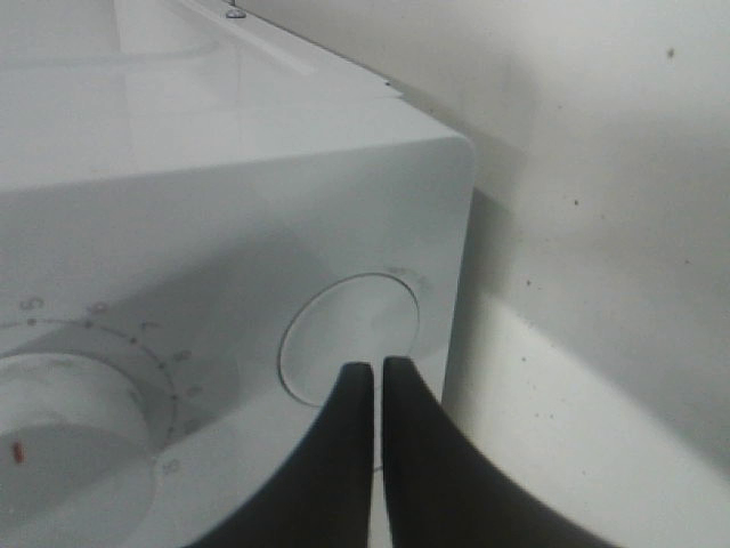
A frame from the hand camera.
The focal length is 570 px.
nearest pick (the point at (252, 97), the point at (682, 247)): The point at (682, 247).
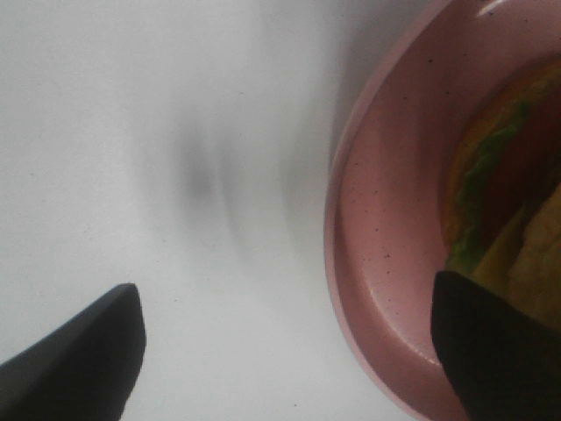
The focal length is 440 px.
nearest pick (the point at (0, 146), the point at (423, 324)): The point at (0, 146).
